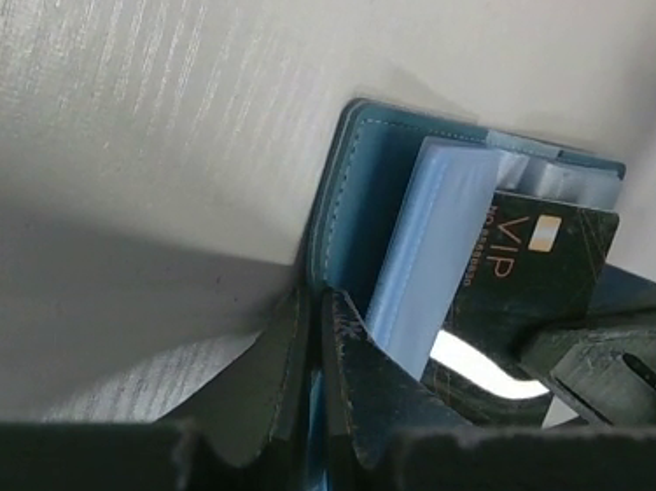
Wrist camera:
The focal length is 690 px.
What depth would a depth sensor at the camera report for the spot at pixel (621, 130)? 27.2 centimeters
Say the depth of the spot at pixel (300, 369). 10.0 centimeters
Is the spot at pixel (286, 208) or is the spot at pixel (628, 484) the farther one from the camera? the spot at pixel (286, 208)
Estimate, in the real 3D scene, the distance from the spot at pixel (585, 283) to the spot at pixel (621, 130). 8.0 centimeters
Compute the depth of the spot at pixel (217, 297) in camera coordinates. 13.5 centimeters
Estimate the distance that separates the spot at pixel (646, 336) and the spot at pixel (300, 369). 16.2 centimeters
